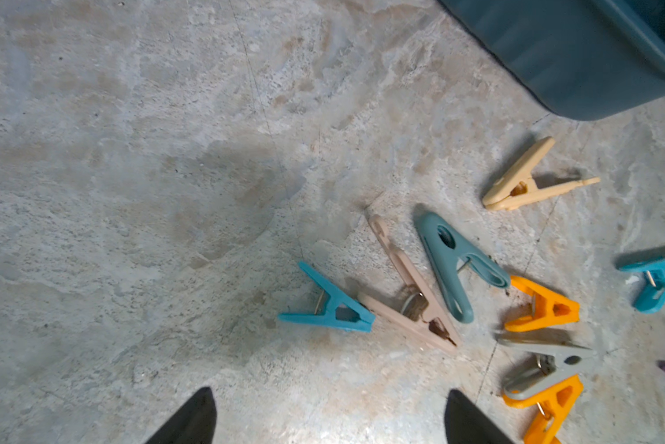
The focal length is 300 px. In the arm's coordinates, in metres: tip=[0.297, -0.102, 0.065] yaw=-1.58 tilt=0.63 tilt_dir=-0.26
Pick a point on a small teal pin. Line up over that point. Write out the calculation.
Small teal pin: at (330, 309)
Where the gripper would land: (309, 349)
Offset right in the picture: about 0.009 m
Offset up in the picture: about 0.019 m
Picture right, in the arm's axes = (cos(yaw), sin(yaw)) = (cos(-1.58), sin(-1.58)) = (-0.009, -1.000)
Picture up, in the arm's axes = (-sin(yaw), cos(yaw)) = (1.000, -0.009)
Move = offset right * picture right + offset up * picture up = 0.009 * (-0.009, -1.000) + 0.019 * (1.000, -0.009) = (0.019, -0.009) m
New position = tip + move = (0.297, -0.102) + (0.019, -0.009) = (0.316, -0.111) m
Length of the move = sqrt(0.019^2 + (-0.009)^2) = 0.021 m
Lined up to begin with (within 0.02 m)? 0.021 >= 0.02, so no
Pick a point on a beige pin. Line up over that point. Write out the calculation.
Beige pin: at (414, 299)
Where the gripper would land: (309, 349)
Offset right in the picture: about 0.057 m
Offset up in the picture: about 0.023 m
Picture right, in the arm's axes = (cos(yaw), sin(yaw)) = (cos(-1.58), sin(-1.58)) = (-0.009, -1.000)
Picture up, in the arm's axes = (-sin(yaw), cos(yaw)) = (1.000, -0.009)
Move = offset right * picture right + offset up * picture up = 0.057 * (-0.009, -1.000) + 0.023 * (1.000, -0.009) = (0.022, -0.057) m
New position = tip + move = (0.297, -0.102) + (0.022, -0.057) = (0.319, -0.159) m
Length of the move = sqrt(0.022^2 + (-0.057)^2) = 0.061 m
Lined up to begin with (within 0.02 m)? 0.061 >= 0.02, so no
